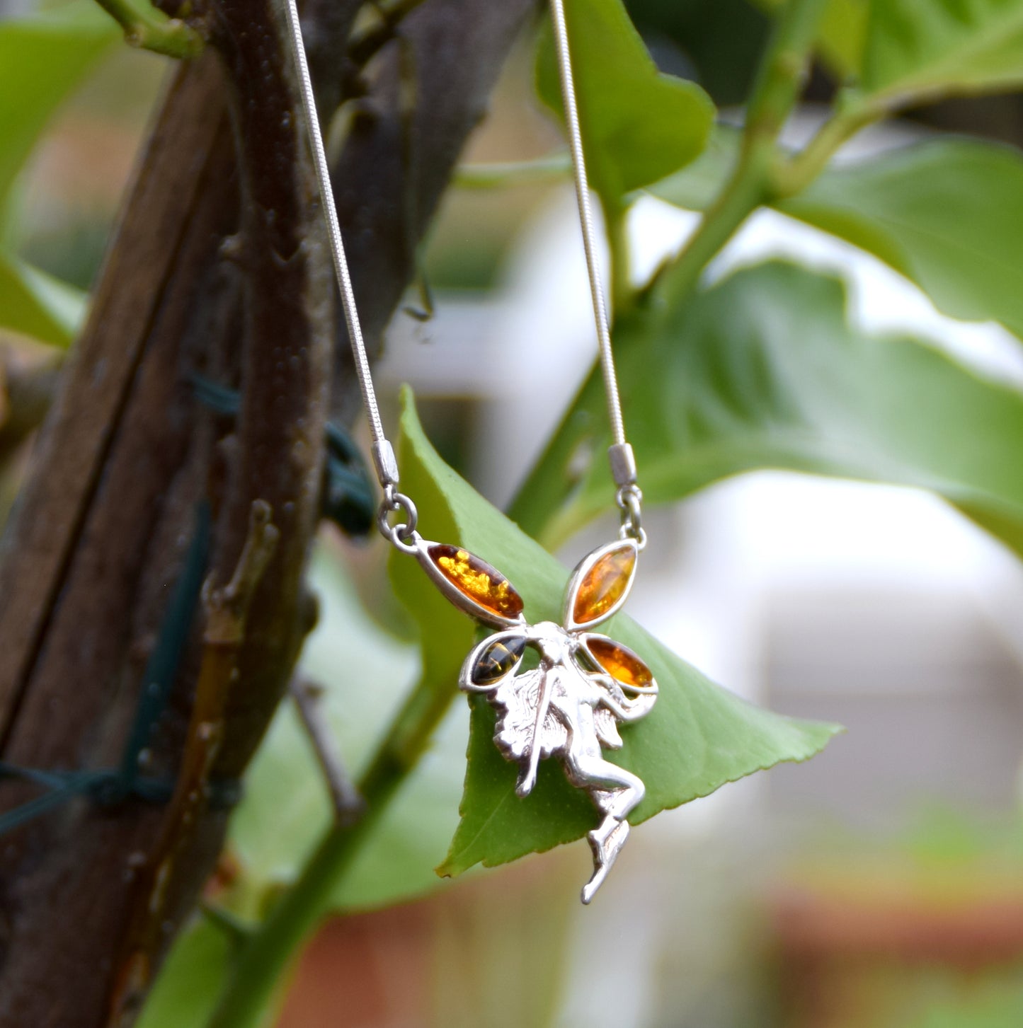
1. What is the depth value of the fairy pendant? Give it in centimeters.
19.2
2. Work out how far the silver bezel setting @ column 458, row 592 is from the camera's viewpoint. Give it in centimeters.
18.9
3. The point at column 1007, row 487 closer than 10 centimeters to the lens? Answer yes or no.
no
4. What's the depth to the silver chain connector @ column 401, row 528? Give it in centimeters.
19.5
